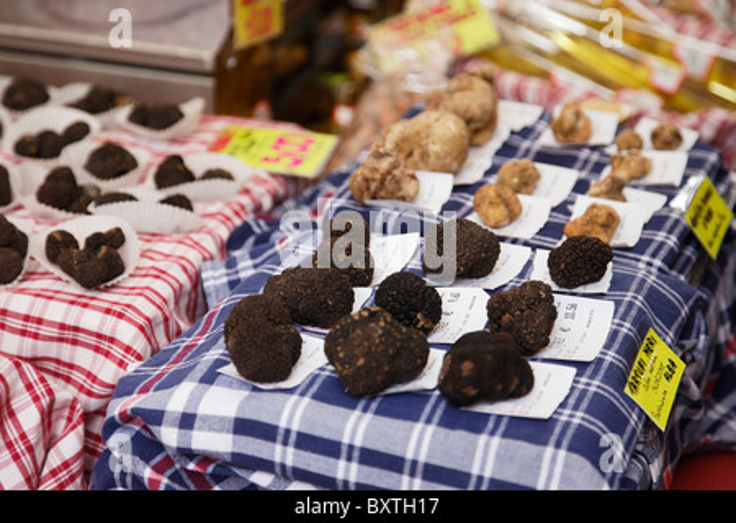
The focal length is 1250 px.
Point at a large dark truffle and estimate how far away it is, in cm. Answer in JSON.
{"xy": [375, 352], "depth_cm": 64.2}
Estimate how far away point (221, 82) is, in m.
1.108
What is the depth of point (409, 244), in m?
0.792
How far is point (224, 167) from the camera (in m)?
0.950
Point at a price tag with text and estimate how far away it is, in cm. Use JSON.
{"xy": [277, 149], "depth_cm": 101.5}
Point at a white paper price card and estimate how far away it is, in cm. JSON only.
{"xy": [538, 396], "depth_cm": 65.0}
